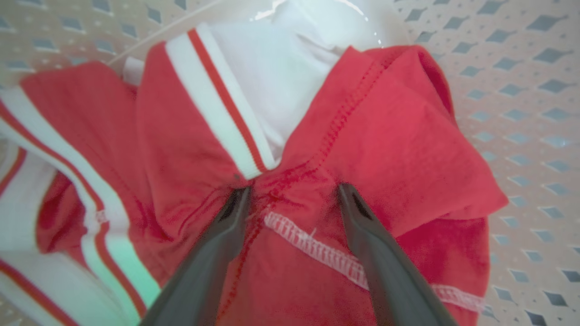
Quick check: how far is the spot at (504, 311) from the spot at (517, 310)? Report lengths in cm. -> 0.6 centimetres.
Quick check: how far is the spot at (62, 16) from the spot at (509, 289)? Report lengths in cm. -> 22.2 centimetres.
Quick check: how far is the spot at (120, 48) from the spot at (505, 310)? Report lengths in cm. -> 22.4 centimetres.
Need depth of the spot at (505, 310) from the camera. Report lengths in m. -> 0.104 metres.
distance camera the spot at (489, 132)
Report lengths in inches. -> 4.2 inches.
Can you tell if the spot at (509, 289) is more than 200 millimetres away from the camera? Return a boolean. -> False
